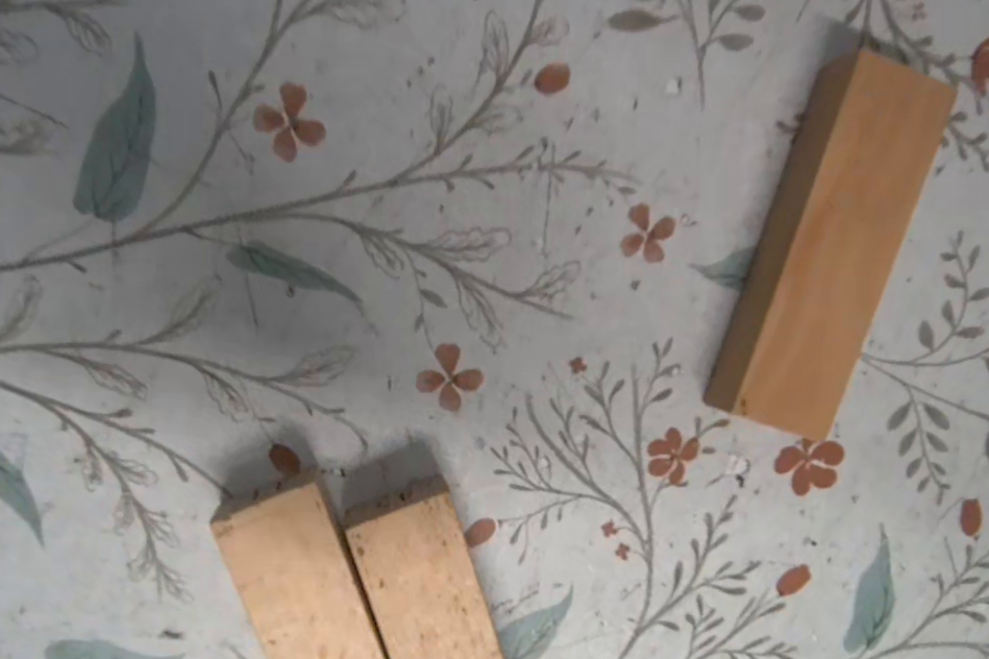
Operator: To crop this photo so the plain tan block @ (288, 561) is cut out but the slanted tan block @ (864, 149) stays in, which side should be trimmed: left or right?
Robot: left
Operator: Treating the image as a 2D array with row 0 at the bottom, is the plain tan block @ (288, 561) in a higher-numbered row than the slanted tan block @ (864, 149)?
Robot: no
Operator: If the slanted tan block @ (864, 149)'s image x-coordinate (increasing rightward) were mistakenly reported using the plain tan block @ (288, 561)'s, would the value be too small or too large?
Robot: too small
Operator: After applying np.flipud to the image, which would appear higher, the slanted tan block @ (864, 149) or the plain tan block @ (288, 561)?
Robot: the plain tan block
